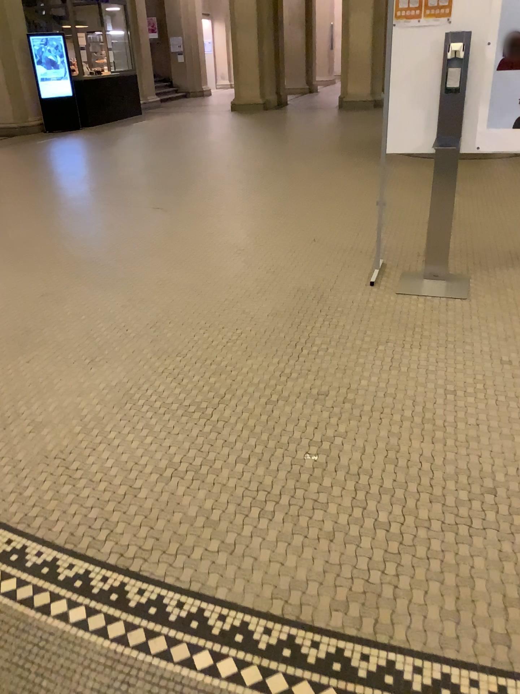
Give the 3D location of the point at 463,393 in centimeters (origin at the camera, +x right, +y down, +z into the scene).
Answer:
(85, 22, 239)

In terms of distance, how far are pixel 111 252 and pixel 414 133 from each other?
7.64ft

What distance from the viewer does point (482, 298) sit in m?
3.25

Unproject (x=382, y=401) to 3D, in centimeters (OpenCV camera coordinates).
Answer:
(51, 25, 237)

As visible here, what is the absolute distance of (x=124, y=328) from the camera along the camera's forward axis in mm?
3127

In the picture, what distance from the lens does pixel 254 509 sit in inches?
72.2

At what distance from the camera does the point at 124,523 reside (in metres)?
1.81

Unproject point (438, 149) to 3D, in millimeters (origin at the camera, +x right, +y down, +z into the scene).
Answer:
(999, -1055, 3184)

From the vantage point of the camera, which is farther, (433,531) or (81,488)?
(81,488)

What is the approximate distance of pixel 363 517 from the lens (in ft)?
5.85

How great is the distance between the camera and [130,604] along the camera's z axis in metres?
1.54

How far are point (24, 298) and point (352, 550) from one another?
2.74 metres

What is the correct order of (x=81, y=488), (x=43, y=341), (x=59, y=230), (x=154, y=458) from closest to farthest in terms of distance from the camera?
(x=81, y=488) < (x=154, y=458) < (x=43, y=341) < (x=59, y=230)

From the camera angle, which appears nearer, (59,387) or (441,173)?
(59,387)

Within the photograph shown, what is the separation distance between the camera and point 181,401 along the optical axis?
2441 millimetres

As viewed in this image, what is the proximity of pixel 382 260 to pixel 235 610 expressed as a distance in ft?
9.12

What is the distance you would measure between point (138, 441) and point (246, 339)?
94 cm

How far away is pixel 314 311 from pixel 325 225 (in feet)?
5.19

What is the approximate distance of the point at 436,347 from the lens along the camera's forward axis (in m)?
2.77

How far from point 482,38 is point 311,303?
166 cm

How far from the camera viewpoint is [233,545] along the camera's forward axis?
1.71 m

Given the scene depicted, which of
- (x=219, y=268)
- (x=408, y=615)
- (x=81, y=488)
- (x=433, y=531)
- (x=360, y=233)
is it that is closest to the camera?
(x=408, y=615)

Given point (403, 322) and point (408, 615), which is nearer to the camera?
point (408, 615)
